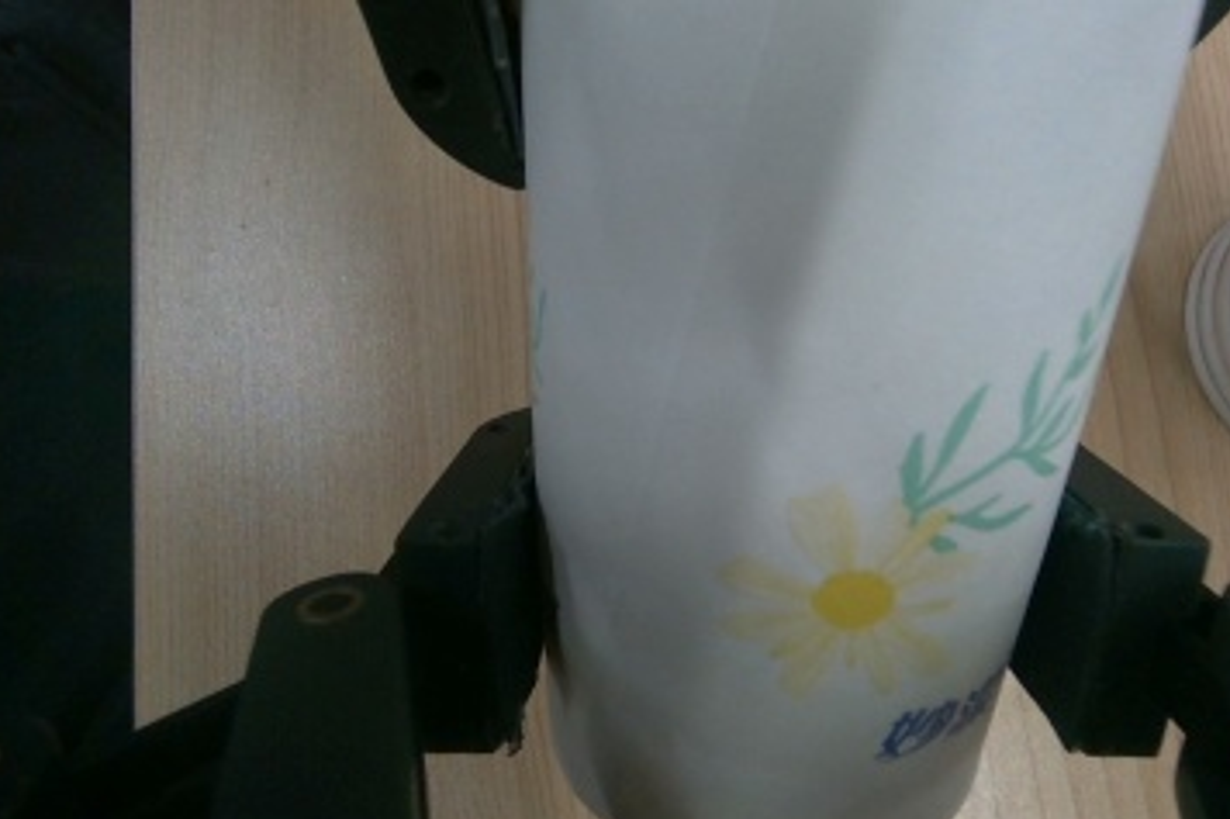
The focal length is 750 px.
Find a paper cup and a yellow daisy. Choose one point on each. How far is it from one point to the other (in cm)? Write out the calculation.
Paper cup: pixel (837, 181), depth ≈ 4.4 cm
Yellow daisy: pixel (848, 613), depth ≈ 5.4 cm
Gap in the image plane ≈ 2.8 cm
Depth gap = 5.4 - 4.4 = 1.0 cm
Straight-line distance = √(gap in the image plane² + depth gap²) = √(2.8² + 1.0²) = 3.0 cm
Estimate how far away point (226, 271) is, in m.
0.17
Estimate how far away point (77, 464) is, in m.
0.20
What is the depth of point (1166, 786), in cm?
16.7
